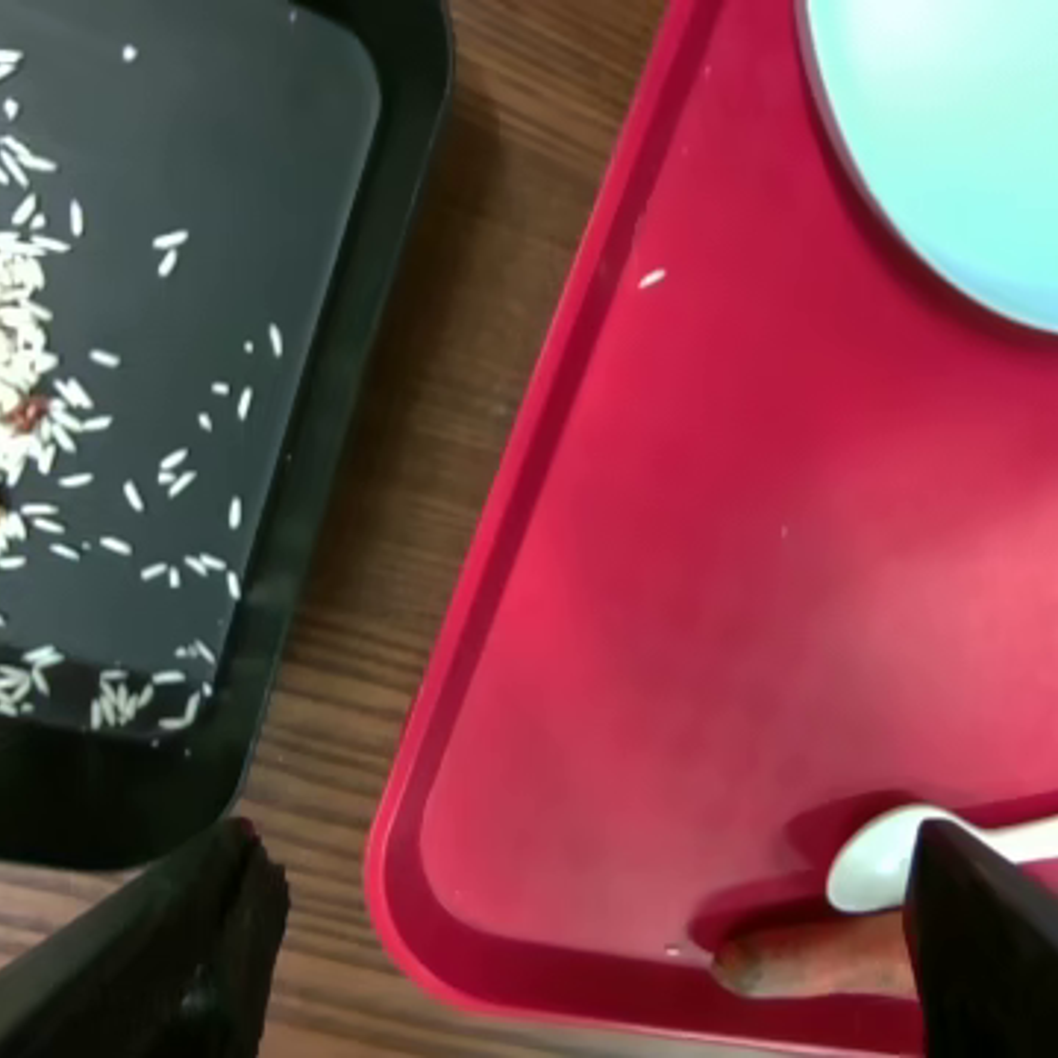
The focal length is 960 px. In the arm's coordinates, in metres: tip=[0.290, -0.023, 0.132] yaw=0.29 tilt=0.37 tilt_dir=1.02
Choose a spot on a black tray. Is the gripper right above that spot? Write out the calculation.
Black tray: at (315, 442)
Going straight down, the gripper lands at: (427, 548)
Gap right in the image ≈ -0.024 m
Gap up in the image ≈ 0.029 m
Image right, in the arm's axes = (cos(yaw), sin(yaw)) = (cos(0.29), sin(0.29)) = (0.958, 0.286)
Image up, in the arm's axes = (-sin(yaw), cos(yaw)) = (-0.286, 0.958)
Move = gap right * image right + gap up * image up = -0.024 * (0.958, 0.286) + 0.029 * (-0.286, 0.958) = (-0.031, 0.021) m
Goal = tip + move = (0.290, -0.023) + (-0.031, 0.021) = (0.259, -0.002) m
Distance to move = sqrt((-0.031)^2 + 0.021^2) = 0.037 m
Lined up (within 0.02 m)? 0.037 >= 0.02, so no
